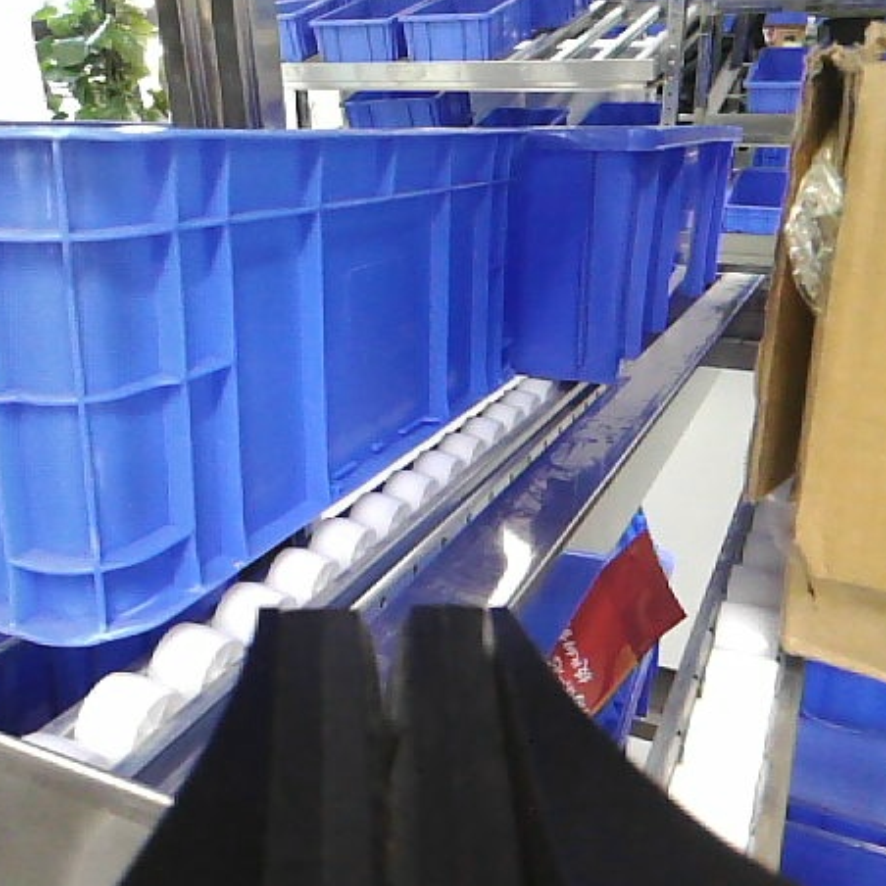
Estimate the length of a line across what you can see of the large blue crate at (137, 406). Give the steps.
Physical size ≈ 16.1 cm
Edges: (137, 126), (137, 632)
Size in the image = 632 - 126 = 506 px
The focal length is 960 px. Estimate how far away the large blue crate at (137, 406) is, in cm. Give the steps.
Depth = focal length × physical size / size in the image = 960 × 16.1 / 506 = 30.5 cm
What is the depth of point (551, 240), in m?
0.646
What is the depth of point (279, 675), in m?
0.095
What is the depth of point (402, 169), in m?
0.457
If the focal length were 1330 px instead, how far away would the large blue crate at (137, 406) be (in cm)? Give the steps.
Depth = focal length × physical size / size in the image = 1330 × 16.1 / 506 = 42.3 cm
